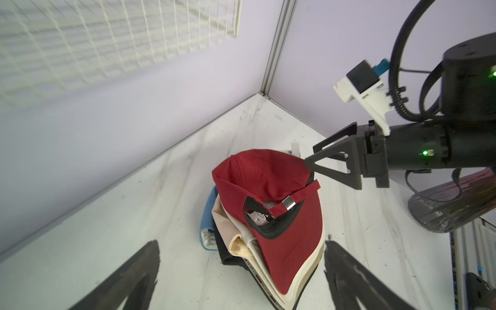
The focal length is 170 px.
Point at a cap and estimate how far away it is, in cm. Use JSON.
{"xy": [260, 179], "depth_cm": 33.9}
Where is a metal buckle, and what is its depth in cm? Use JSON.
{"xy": [288, 202], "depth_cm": 32.1}
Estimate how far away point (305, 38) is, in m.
0.575
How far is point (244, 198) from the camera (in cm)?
22.5
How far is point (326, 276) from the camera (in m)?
0.098
